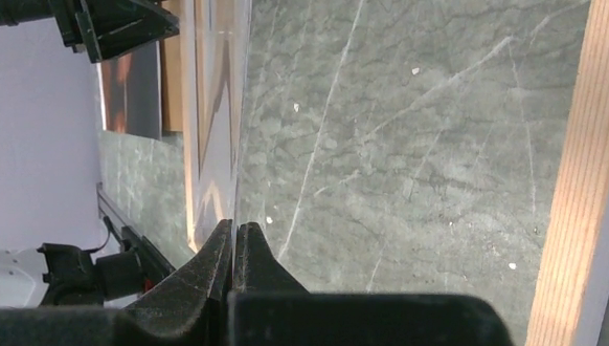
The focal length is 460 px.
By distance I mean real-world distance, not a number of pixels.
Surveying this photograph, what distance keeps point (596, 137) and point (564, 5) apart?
0.05 metres

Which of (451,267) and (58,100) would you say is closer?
(451,267)

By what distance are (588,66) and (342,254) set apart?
16.7cm

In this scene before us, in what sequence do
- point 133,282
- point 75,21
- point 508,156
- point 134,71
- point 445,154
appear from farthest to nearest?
point 133,282
point 134,71
point 75,21
point 445,154
point 508,156

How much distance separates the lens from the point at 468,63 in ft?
0.66

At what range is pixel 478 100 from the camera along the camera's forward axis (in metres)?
0.20

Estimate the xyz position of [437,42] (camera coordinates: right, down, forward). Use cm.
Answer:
(5.9, -5.9, 21.1)

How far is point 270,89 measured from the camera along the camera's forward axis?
0.32m

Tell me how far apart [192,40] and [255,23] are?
4.01 inches

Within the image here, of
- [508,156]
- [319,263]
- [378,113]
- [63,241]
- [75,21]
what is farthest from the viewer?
[63,241]

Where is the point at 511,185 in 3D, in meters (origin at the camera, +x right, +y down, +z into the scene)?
(0.083, 0.005, 0.192)

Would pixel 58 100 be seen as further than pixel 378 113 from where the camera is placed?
Yes

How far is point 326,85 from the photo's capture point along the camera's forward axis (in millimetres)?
274

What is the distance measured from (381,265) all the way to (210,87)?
0.22 m

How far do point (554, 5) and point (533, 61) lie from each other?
0.02 metres

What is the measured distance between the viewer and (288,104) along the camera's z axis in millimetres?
308

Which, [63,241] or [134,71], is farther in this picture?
[63,241]

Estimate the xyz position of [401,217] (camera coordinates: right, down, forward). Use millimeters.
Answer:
(49, 23, 242)

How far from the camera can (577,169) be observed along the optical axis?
0.17 metres

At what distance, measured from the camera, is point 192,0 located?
39.7cm

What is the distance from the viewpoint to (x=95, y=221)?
87.1 cm

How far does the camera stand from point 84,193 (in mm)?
839

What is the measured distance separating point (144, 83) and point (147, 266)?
0.25 metres
